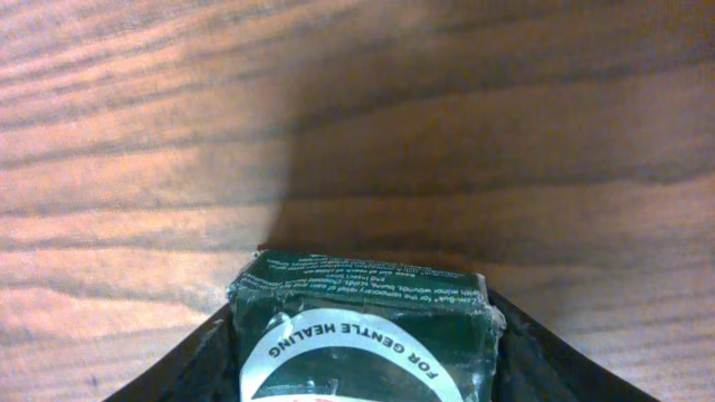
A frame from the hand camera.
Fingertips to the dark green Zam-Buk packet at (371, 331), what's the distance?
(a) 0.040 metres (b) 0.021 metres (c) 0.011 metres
b
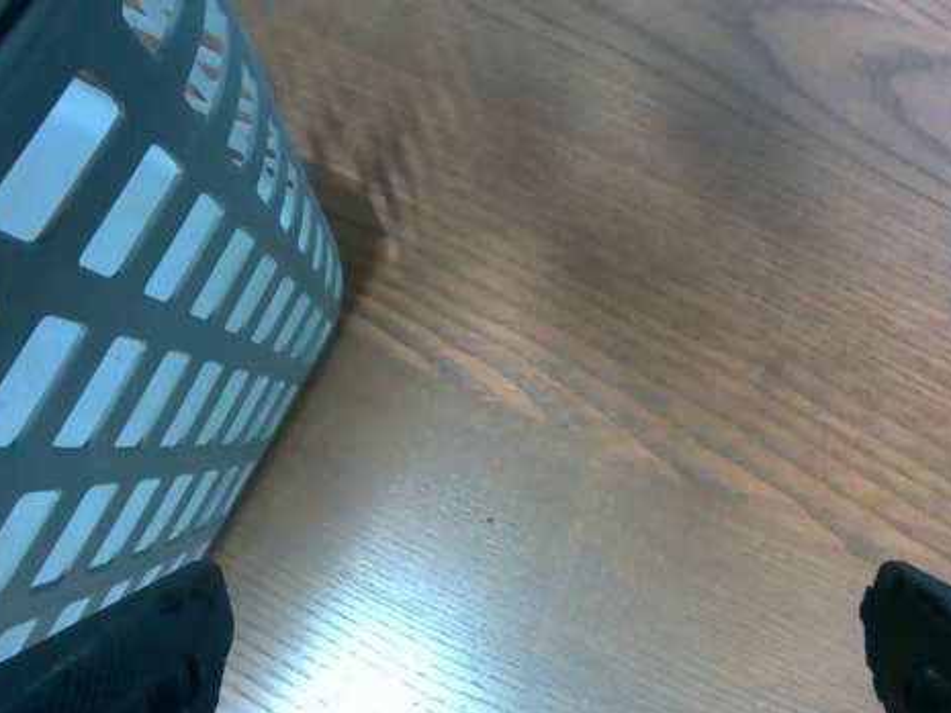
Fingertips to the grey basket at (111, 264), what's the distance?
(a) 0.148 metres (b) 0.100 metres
b
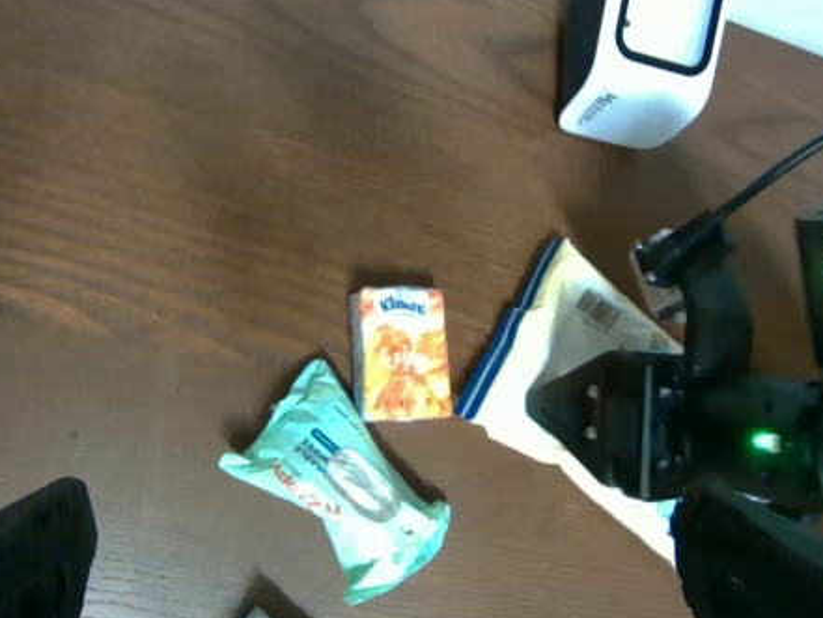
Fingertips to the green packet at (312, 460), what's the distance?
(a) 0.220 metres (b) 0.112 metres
a
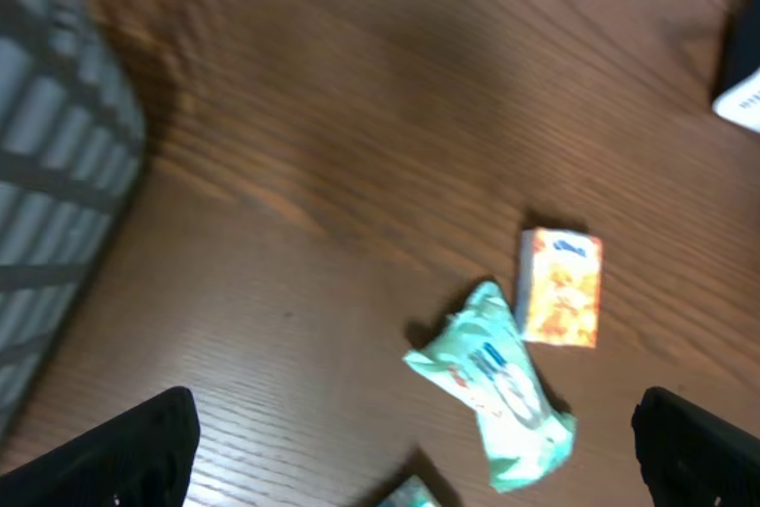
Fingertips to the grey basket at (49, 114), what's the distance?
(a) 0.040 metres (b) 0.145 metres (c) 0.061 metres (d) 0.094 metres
b
